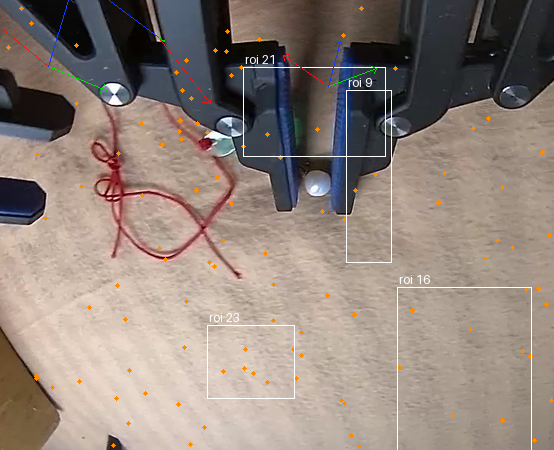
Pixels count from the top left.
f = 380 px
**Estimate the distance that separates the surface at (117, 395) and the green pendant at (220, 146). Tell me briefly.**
Somewhere around 6.4 in.

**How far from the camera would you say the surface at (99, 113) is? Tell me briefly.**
Somewhere near 5.3 in.

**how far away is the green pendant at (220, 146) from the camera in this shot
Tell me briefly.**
Roughly 5.1 in.

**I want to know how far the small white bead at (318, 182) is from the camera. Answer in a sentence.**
It's 4.8 in away.

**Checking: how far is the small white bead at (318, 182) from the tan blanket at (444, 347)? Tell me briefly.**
Roughly 3.2 in.

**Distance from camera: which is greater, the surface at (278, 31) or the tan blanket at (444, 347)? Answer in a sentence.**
The more distant is the tan blanket at (444, 347).

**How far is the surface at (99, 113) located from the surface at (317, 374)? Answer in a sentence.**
The distance is about 5.6 in.

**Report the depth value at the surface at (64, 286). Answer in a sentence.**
It's roughly 6.8 in from the lens.

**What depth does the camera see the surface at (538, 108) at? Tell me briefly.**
Maybe 3.8 in.

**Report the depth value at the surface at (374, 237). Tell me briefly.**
Maybe 5.0 in.

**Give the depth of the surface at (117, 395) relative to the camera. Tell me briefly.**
Close to 7.8 in.

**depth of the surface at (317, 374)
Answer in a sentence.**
I'd say 6.1 in.

